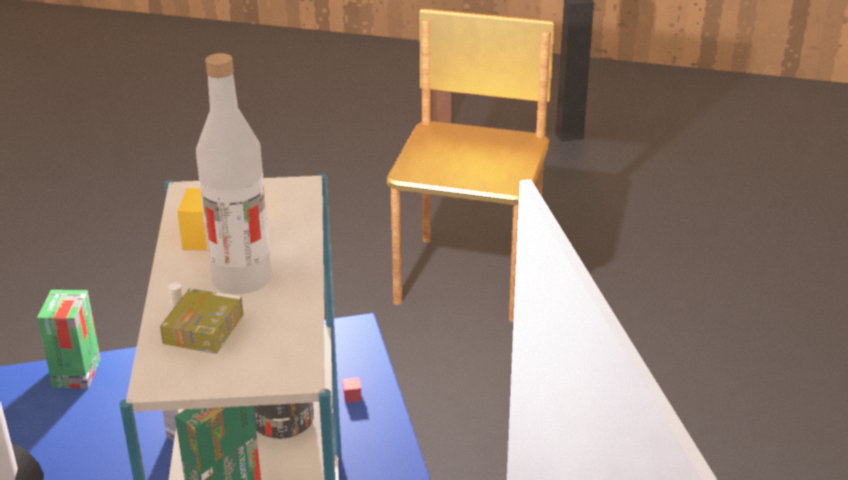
[INFO] depth order the bottle @ (x=232, y=189) vs the block @ (x=352, y=390) - farther: the block
[INFO] the bottle @ (x=232, y=189) width: 0.07 m
[INFO] the box @ (x=202, y=320) span across: 0.08 m
[INFO] the box @ (x=202, y=320) to the cap @ (x=175, y=293) straight line: 0.08 m
